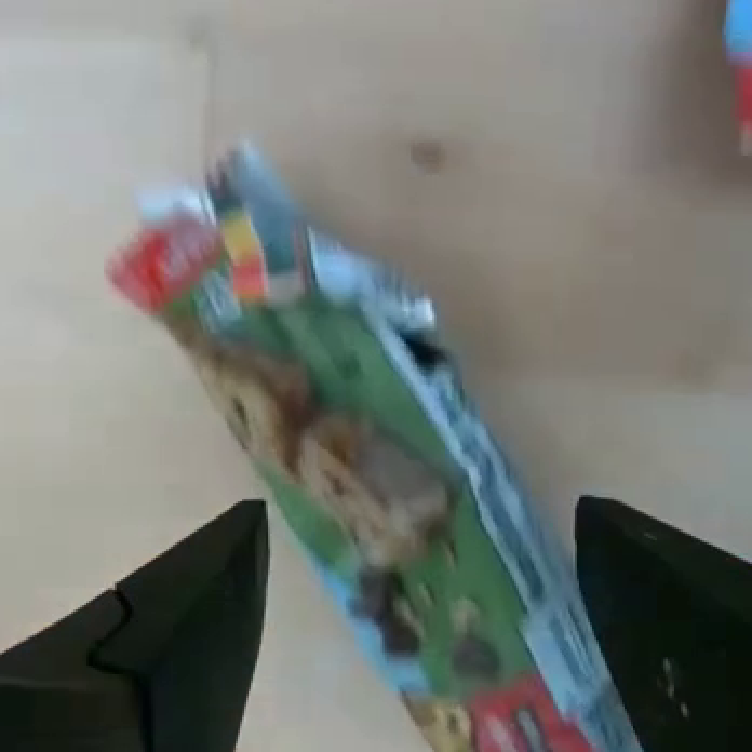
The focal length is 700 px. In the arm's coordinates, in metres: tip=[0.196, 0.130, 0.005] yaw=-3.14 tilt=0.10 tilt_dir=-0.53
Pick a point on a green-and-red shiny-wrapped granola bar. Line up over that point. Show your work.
Green-and-red shiny-wrapped granola bar: at (359, 467)
Where the gripper would land: (416, 495)
Offset right in the image ≈ -0.009 m
Offset up in the image ≈ 0.005 m
Image right, in the arm's axes = (cos(yaw), sin(yaw)) = (cos(-3.14), sin(-3.14)) = (-1.000, -0.002)
Image up, in the arm's axes = (-sin(yaw), cos(yaw)) = (0.002, -1.000)
Move = offset right × image right + offset up × image up = -0.009 × (-1.000, -0.002) + 0.005 × (0.002, -1.000) = (0.009, -0.005) m
Target = tip + move = (0.196, 0.130) + (0.009, -0.005) = (0.205, 0.125) m
Distance to move = √(0.009² + (-0.005)²) = 0.010 m
Lined up before moving (within 0.02 m)? 0.010 < 0.02, so yes
